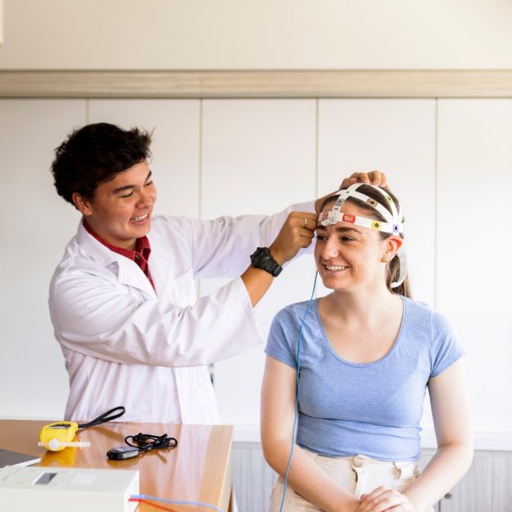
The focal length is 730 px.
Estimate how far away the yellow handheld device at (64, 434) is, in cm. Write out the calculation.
Edge pixels: (44, 449), (89, 442)
Physical span ≈ 10.3 cm
Apparent span = √((89 - 44)² + (449 - 442)²) = 46 px
Depth = focal length · physical span / apparent span = 730 · 10.3 / 46 = 163.5 cm
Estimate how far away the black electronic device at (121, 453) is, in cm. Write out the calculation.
Edge pixels: (106, 455), (140, 450)
Physical span ≈ 7.5 cm
Apparent span = √((140 - 106)² + (455 - 450)²) = 34 px
Depth = focal length · physical span / apparent span = 730 · 7.5 / 34 = 161.0 cm
